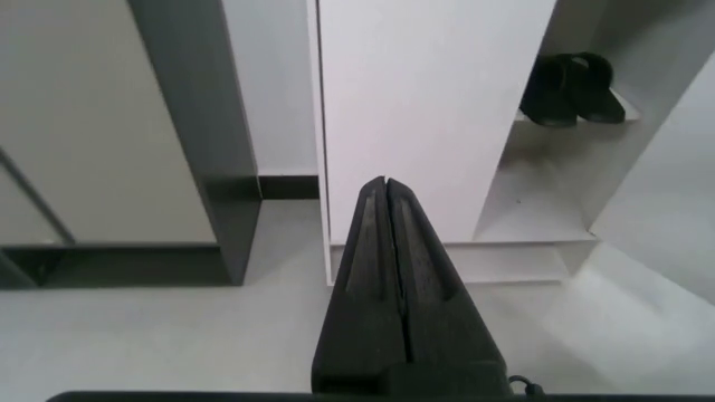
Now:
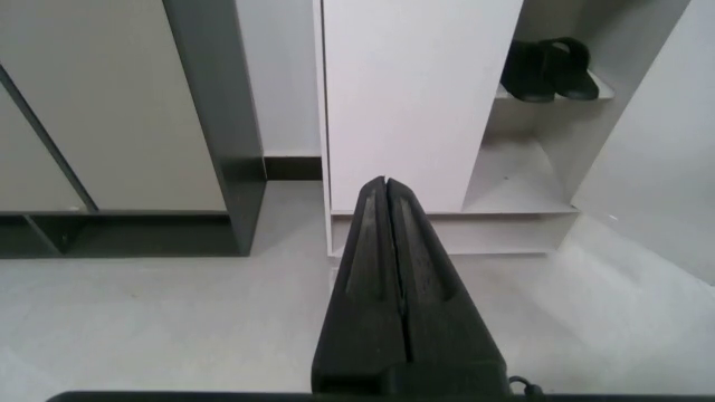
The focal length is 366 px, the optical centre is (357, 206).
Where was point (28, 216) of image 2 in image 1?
[0, 249]
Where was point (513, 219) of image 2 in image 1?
[525, 243]
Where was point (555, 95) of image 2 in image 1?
[577, 118]
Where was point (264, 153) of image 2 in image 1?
[258, 172]
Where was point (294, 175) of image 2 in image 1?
[291, 194]
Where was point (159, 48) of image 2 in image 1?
[134, 72]
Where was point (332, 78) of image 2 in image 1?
[331, 104]
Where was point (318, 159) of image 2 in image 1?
[316, 177]
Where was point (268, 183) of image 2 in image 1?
[264, 203]
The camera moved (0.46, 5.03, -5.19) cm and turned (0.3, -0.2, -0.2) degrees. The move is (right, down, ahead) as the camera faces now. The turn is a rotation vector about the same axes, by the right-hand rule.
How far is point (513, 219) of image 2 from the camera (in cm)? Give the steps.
In image 1: (525, 243)
Lens distortion: small
Without the rotation = (525, 243) rotated by (-0.3, 0.2, 0.2) degrees = (527, 246)
Shift in y = 246 - 219 = 27 px
Pixels from centre = 246 - 206 = 40 px
Depth = (focal length * move down - pixels from centre * move ahead) / shift = (366 * 5.03 - 40 * (-5.19)) / 27 = (1840.98 - (-207.6)) / 27 = 2048.58 / 27 = 75.9 cm
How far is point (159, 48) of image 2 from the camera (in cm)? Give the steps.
In image 1: (134, 72)
Lens distortion: small
Without the rotation = (134, 72) rotated by (-0.3, 0.2, 0.2) degrees = (137, 74)
Shift in y = 74 - 48 = 26 px
Pixels from centre = 74 - 206 = -132 px
Depth = (focal length * move down - pixels from centre * move ahead) / shift = (366 * 5.03 - (-132) * (-5.19)) / 26 = (1840.98 - 685.08) / 26 = 1155.9 / 26 = 44.5 cm
